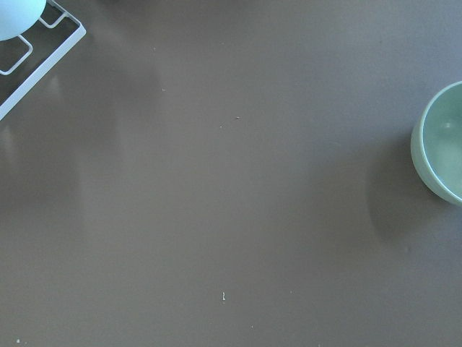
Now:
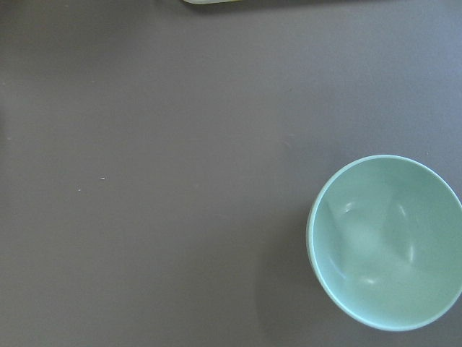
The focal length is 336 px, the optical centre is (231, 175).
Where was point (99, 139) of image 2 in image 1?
[232, 88]
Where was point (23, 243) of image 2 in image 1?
[183, 168]
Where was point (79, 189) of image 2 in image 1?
[221, 126]
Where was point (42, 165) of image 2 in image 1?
[191, 109]
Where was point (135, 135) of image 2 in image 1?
[259, 83]
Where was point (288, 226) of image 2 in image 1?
[389, 149]
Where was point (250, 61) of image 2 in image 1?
[345, 20]
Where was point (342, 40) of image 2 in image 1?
out of view
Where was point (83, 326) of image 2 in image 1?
[235, 230]
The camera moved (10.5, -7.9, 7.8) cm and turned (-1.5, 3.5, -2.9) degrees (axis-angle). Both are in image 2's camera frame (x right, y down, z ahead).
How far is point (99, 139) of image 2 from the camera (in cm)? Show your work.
Same point in image 1: (232, 88)
Lens distortion: small
Corrected for the turn = (232, 88) rotated by (1.5, -3.5, 2.9) degrees = (216, 78)
Shift in x = 216 - 99 = 117 px
Pixels from centre = 216 - 231 = -15 px
Depth = (focal length * move right - pixels from centre * move ahead) / shift = (336 * 10.5 - (-15) * 7.8) / 117 = (3528 - (-117)) / 117 = 3645 / 117 = 31.2 cm
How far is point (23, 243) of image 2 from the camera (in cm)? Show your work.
Same point in image 1: (183, 168)
Lens distortion: small
Corrected for the turn = (183, 168) rotated by (1.5, -3.5, 2.9) degrees = (162, 156)
Shift in x = 162 - 23 = 139 px
Pixels from centre = 162 - 231 = -69 px
Depth = (focal length * move right - pixels from centre * move ahead) / shift = (336 * 10.5 - (-69) * 7.8) / 139 = (3528 - (-538.2)) / 139 = 4066.2 / 139 = 29.3 cm
